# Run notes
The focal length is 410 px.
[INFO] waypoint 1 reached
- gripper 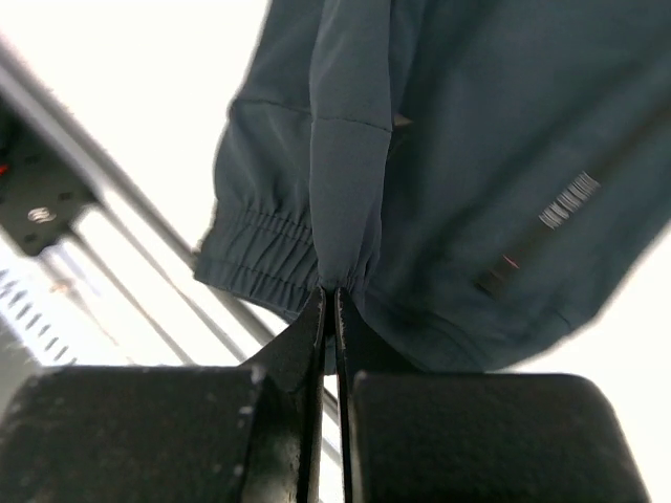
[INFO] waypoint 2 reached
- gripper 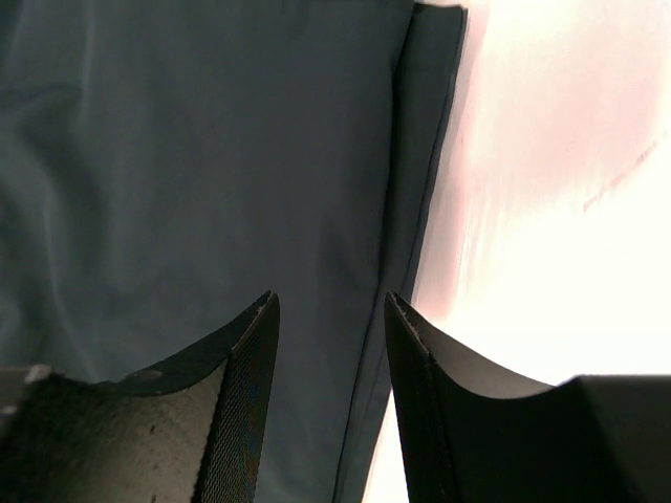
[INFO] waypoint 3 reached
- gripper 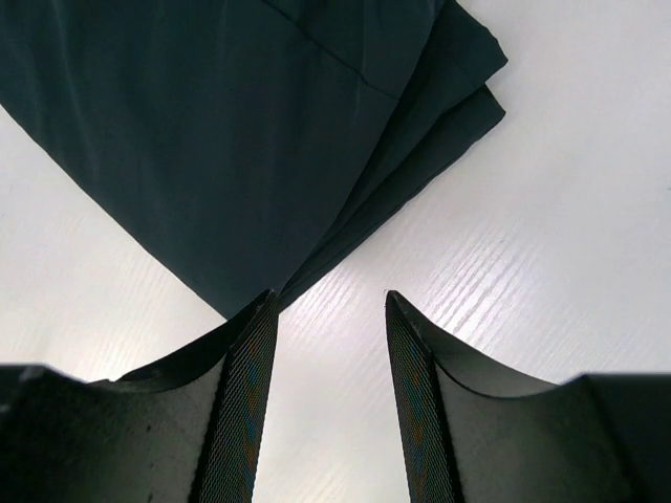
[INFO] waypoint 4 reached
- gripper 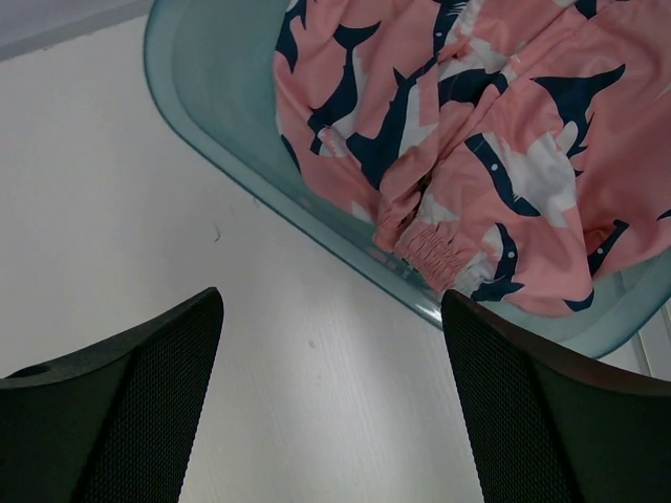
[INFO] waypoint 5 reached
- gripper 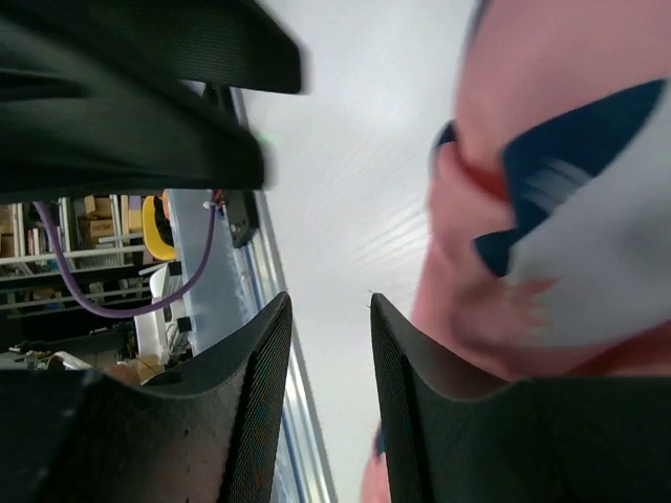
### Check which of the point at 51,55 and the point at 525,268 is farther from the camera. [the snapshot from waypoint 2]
The point at 51,55 is the farther one.

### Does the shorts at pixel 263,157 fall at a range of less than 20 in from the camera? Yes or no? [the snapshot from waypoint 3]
yes

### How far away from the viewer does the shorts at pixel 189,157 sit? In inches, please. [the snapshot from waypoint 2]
7.9 in or so.

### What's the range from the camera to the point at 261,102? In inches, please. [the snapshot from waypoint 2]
It's 7.2 in away.

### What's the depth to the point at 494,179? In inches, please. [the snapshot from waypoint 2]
Looks like 6.3 in.

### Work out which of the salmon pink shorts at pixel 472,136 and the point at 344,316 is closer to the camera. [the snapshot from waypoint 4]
Going with the salmon pink shorts at pixel 472,136.

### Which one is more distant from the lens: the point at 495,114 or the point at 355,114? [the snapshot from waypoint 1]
The point at 495,114 is further away.

